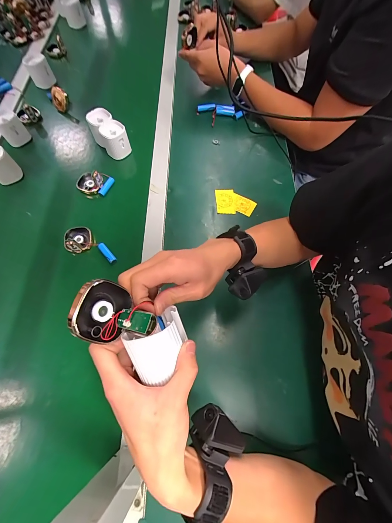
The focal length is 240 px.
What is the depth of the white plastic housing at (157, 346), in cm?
22.4
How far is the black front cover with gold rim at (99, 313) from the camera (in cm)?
21.2
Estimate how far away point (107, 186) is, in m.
0.542
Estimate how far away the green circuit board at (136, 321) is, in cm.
21.5
